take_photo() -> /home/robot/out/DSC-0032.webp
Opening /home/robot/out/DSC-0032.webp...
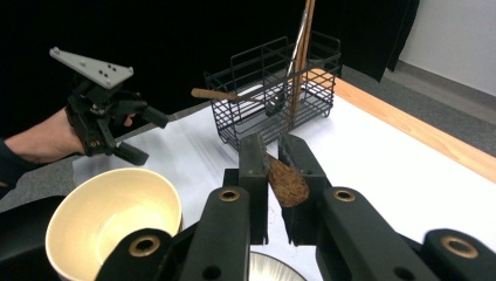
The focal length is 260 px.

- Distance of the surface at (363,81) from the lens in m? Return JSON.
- {"value_m": 1.73}
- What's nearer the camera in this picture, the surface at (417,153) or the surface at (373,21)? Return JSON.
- {"value": "surface at (417,153)"}
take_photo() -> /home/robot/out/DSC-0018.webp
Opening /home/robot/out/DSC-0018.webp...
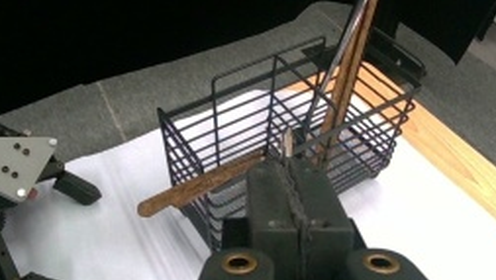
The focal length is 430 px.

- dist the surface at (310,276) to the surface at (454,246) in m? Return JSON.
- {"value_m": 0.37}
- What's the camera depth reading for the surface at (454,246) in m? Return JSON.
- {"value_m": 0.39}
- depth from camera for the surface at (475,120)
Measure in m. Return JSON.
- {"value_m": 1.46}
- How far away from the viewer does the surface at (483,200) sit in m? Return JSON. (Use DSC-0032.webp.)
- {"value_m": 0.33}
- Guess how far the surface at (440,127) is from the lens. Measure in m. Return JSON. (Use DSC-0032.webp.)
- {"value_m": 1.34}
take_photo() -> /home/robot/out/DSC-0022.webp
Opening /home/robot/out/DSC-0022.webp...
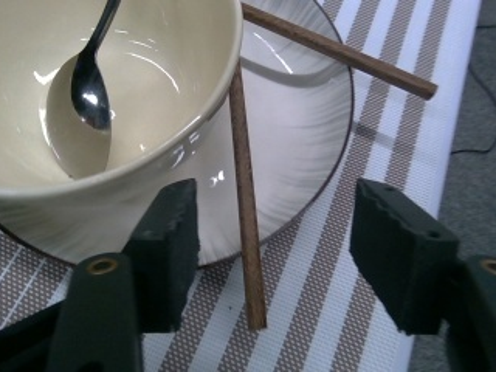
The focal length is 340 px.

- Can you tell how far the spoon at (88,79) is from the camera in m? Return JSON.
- {"value_m": 0.13}
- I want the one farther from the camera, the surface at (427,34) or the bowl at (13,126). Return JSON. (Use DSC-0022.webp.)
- {"value": "surface at (427,34)"}
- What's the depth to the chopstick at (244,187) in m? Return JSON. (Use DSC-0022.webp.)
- {"value_m": 0.13}
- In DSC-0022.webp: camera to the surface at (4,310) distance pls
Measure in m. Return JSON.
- {"value_m": 0.14}
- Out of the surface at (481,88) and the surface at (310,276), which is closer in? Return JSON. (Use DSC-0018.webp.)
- {"value": "surface at (310,276)"}
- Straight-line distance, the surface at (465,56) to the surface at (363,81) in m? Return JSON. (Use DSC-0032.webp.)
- {"value_m": 0.54}
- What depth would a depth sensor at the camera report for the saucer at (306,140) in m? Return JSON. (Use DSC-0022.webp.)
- {"value_m": 0.17}
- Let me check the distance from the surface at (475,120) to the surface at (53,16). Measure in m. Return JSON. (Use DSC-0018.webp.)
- {"value_m": 1.35}
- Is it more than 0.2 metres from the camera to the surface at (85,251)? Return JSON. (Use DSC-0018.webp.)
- {"value": true}
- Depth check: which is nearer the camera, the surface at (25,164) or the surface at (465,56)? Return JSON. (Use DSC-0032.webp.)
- {"value": "surface at (25,164)"}
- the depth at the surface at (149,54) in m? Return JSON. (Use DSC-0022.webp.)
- {"value_m": 0.18}
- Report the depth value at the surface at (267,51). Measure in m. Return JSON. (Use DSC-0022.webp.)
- {"value_m": 0.19}
